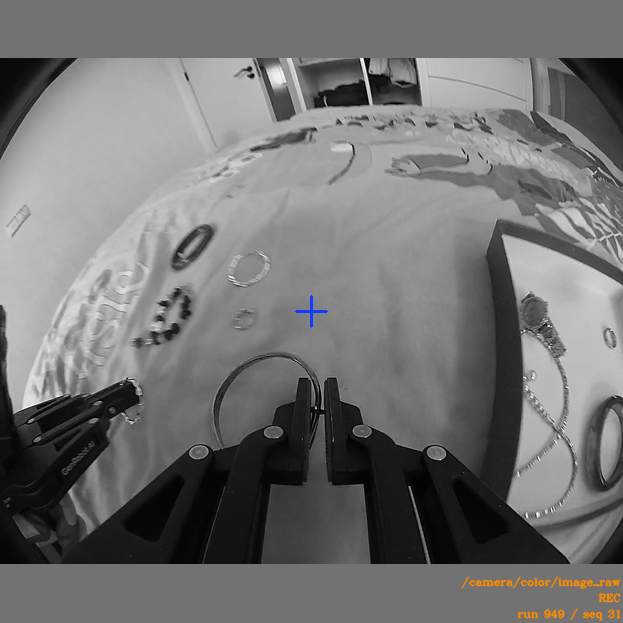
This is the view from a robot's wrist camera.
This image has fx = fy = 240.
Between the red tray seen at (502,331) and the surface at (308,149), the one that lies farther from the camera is the surface at (308,149).
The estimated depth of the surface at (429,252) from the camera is 17.7 centimetres.
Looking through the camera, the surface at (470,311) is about 14.1 centimetres away.
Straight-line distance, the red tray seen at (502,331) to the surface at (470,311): 3.0 centimetres.
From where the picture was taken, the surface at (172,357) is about 18.2 centimetres away.
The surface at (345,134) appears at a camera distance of 42.5 centimetres.
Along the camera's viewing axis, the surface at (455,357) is 12.8 centimetres out.
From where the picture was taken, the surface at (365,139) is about 38.0 centimetres away.
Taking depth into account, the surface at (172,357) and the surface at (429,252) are 23.7 centimetres apart.
